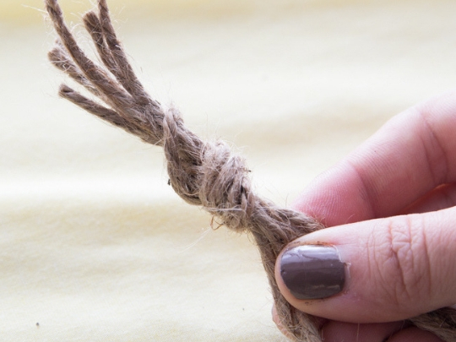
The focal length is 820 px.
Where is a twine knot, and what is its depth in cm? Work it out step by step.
Location: (208, 174)
Endpoints: (162, 121), (251, 225)
Size in the image = √((251 − 162)² + (225 − 121)²) = 137 px
Real size ≈ 2.8 cm
Distance from the camera = focal length × real size ÷ size in the image = 820 × 2.8 ÷ 137 = 16.8 cm
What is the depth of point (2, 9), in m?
0.24
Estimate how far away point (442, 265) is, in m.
0.16
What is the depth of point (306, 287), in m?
0.17
